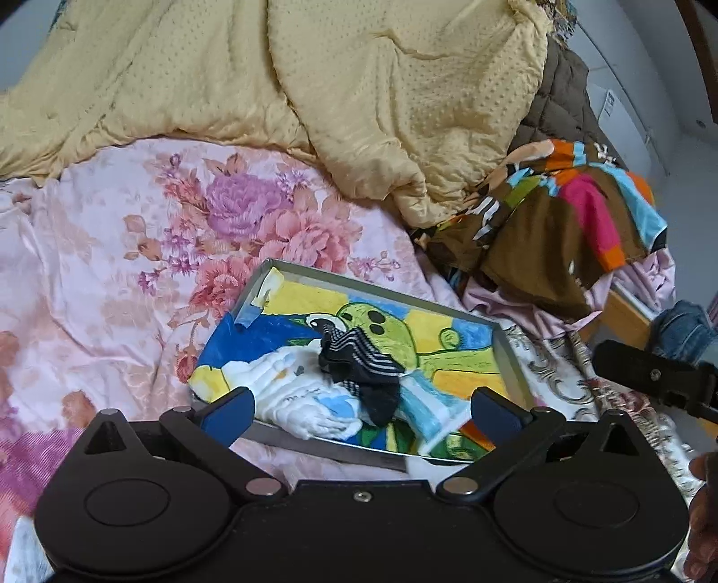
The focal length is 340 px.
Question: dist the surface at 107,153 to the surface at 261,150, in inches?
Answer: 10.4 inches

Question: For this image, determine the depth of the surface at 335,285. Report lengths in inches.
Answer: 18.1 inches

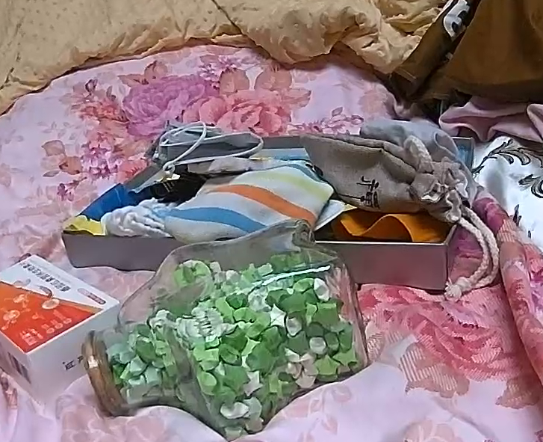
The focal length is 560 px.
Question: dist the surface at 384,373 to the surface at 195,222, in inches?
Answer: 7.8 inches

Question: For this image, determine the depth of the surface at 5,111. Report lengths in inches.
Answer: 32.7 inches

